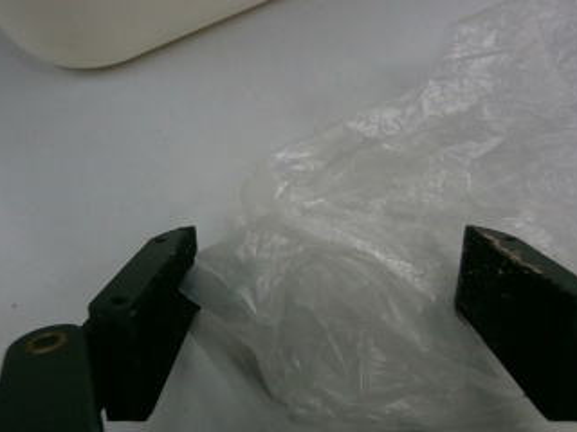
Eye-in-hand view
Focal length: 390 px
depth from camera for pixel (545, 303)
I need it in inches. A rough figure will do. Don't use digits.
Three inches
Looking at this photo, what's the depth of pixel (157, 161)? I need it in inches. A rough figure will do. Don't use digits.
Six inches
Compute the depth of pixel (65, 177) in camera coordinates. I need it in inches. A rough figure will do. Don't use digits.
Six inches
Find which of pixel (78, 229) and pixel (377, 44) lies farther from the camera.
Pixel (377, 44)
Pixel (522, 98) — depth? I need it in inches. A rough figure will do. Don't use digits.
Six inches
What's the distance from my viewpoint to pixel (181, 402)? I need it in inches. A rough figure will do. Don't use digits.
Four inches
What's the distance between pixel (181, 402) and pixel (78, 229)? I need it in inches. A rough figure will do. Don't use digits.
Three inches
